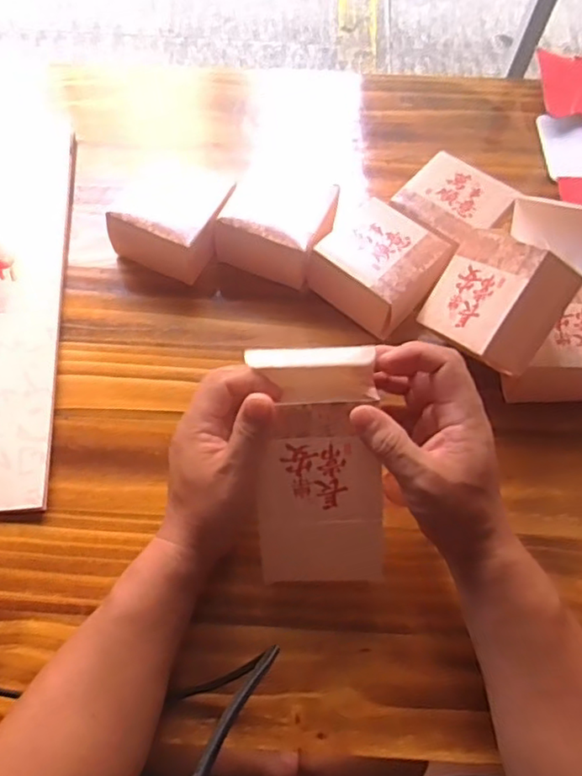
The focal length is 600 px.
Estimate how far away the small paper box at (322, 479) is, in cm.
39.9
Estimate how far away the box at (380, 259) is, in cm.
51.9
